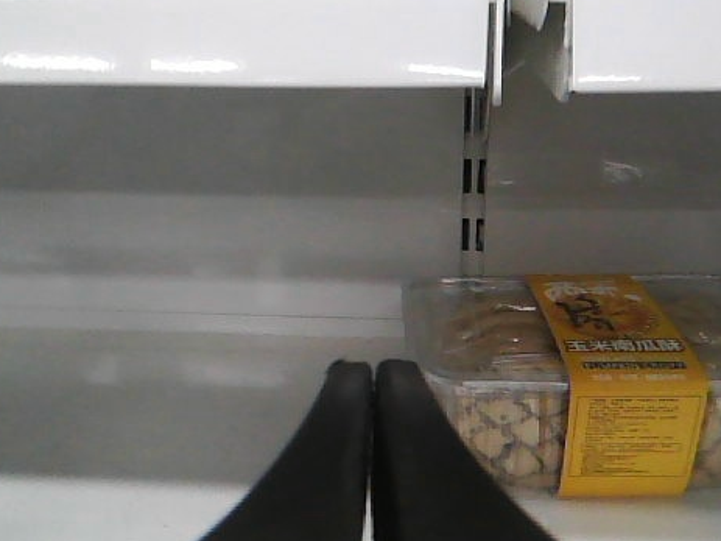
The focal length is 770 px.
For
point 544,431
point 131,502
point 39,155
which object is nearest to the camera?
point 544,431

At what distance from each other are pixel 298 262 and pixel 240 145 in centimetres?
10.9

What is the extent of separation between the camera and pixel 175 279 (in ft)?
2.199

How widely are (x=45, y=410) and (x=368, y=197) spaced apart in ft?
0.952

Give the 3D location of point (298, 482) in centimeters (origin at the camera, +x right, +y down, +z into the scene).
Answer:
(-0.7, 2.2, 8.3)

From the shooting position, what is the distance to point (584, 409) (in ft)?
1.380

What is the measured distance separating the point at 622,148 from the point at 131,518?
0.426m

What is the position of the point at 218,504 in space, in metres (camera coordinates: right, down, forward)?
(-0.085, 0.140, 0.474)

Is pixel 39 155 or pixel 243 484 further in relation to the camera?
pixel 39 155

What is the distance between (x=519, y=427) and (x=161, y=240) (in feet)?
1.172

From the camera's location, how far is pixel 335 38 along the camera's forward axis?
0.232m

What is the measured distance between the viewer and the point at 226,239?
0.652 meters

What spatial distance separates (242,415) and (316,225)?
167mm

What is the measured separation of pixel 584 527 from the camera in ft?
1.449

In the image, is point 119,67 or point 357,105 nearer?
point 119,67

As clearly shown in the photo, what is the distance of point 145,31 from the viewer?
0.239 meters

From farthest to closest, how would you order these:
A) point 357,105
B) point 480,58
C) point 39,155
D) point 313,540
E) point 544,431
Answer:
point 39,155, point 357,105, point 544,431, point 480,58, point 313,540

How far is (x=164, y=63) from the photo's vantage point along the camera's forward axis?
9.43 inches

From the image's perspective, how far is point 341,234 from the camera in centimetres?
63.7

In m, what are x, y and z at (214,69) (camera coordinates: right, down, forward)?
(-0.046, -0.063, 0.238)

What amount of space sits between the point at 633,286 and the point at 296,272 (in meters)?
0.274

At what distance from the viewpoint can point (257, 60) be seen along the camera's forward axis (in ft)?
0.773

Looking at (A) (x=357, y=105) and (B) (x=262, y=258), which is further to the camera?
(B) (x=262, y=258)
